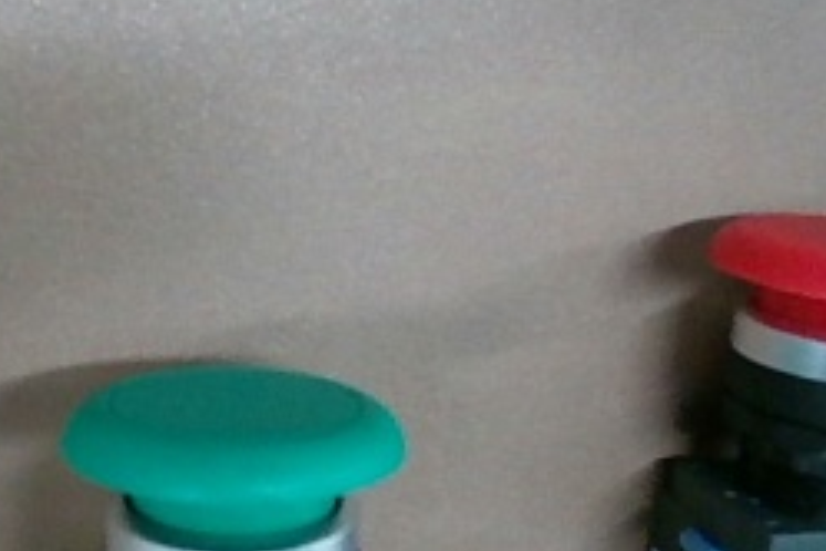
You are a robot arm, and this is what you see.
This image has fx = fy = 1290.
In camera coordinates, the green-capped button seen at [237, 459] has a depth of 0.132 m.
To grasp the green-capped button seen at [237, 459], the gripper must open about 0.036 m.
